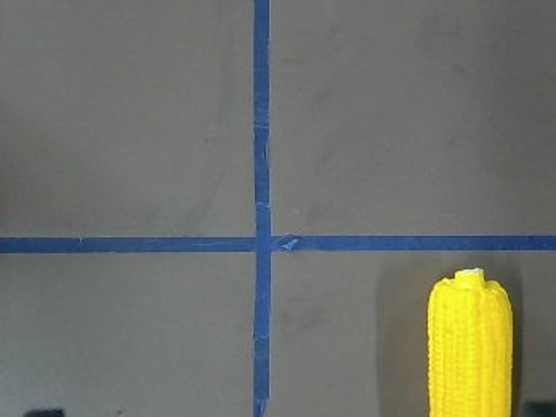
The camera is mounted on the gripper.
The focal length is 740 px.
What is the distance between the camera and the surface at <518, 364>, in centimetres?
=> 50.9 cm
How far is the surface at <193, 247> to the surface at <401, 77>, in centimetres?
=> 17.5 cm
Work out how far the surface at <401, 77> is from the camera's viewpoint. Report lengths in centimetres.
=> 48.7 cm
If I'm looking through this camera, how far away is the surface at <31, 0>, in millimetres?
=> 462 mm
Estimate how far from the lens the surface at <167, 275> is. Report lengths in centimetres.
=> 48.4 cm
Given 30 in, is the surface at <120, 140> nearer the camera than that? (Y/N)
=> Y
